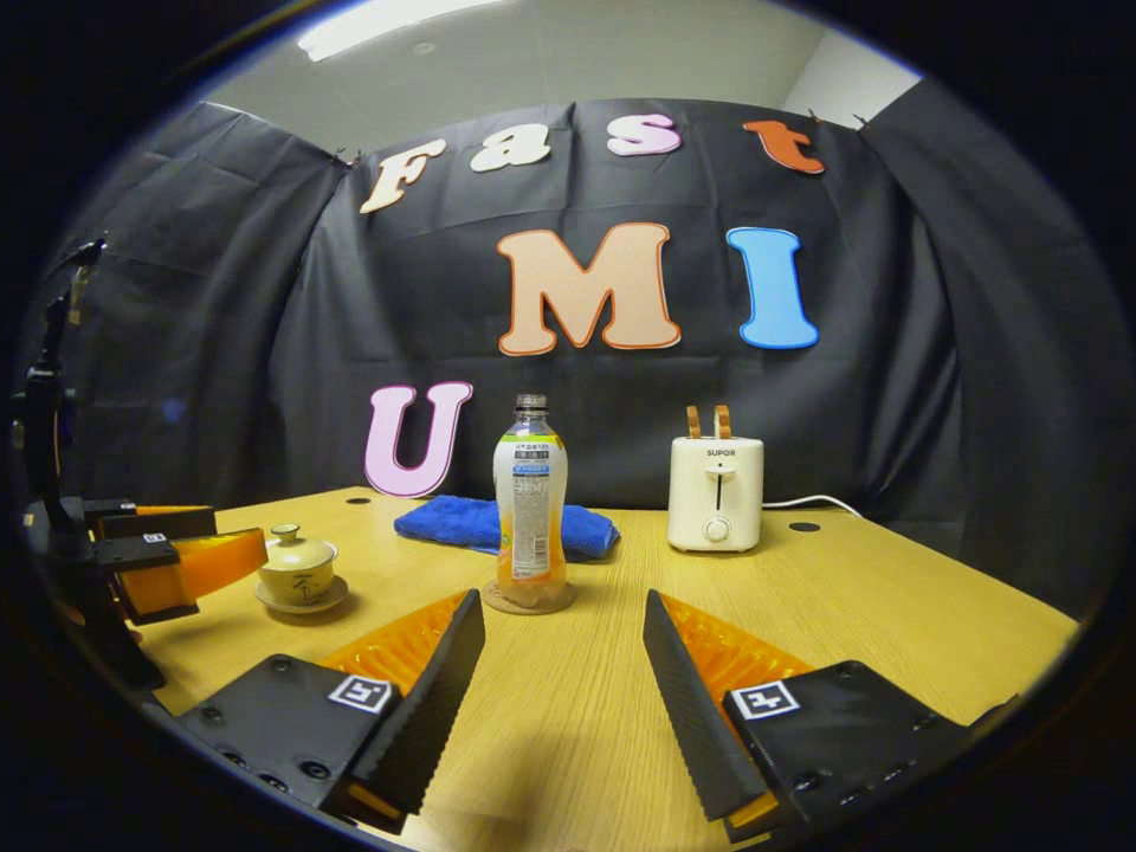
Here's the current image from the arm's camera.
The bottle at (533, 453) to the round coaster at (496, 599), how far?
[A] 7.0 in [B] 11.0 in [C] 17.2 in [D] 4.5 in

A

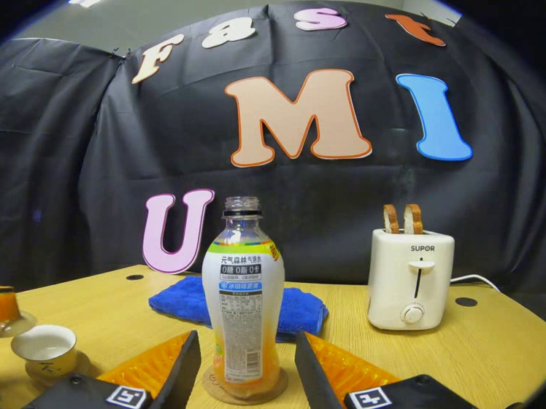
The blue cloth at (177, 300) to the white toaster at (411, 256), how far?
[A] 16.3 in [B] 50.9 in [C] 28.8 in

A

